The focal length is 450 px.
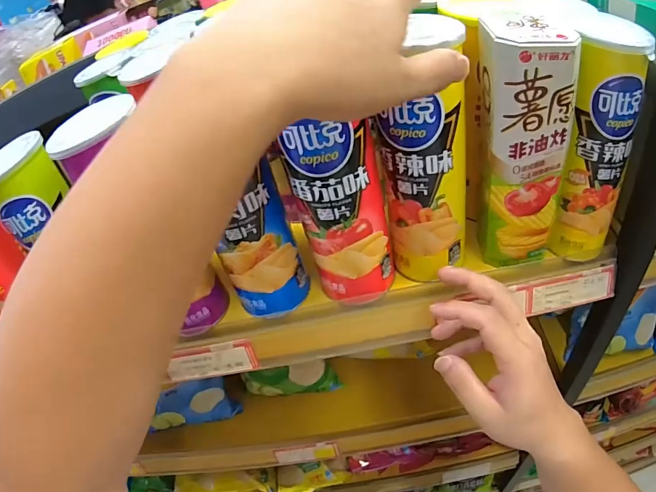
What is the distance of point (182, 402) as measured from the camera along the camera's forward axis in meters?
0.586

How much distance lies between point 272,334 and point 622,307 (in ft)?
1.178

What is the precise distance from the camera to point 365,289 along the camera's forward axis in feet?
1.207

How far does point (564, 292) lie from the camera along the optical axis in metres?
0.375

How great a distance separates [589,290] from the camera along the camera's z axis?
37.3 centimetres

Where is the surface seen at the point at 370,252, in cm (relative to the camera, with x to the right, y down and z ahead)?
(3.3, 0.5, 34.3)

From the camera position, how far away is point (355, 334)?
394 millimetres

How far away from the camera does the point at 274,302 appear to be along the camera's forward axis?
15.01 inches

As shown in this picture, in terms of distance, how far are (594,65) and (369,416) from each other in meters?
0.524

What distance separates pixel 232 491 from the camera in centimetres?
73.2

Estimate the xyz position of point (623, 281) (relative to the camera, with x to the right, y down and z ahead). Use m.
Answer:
(0.287, 0.026, 0.364)

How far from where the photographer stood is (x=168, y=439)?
604mm

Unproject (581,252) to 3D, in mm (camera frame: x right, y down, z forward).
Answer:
(230, 0, 360)

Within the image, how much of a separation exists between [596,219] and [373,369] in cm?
39.8

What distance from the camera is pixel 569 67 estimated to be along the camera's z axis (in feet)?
0.760
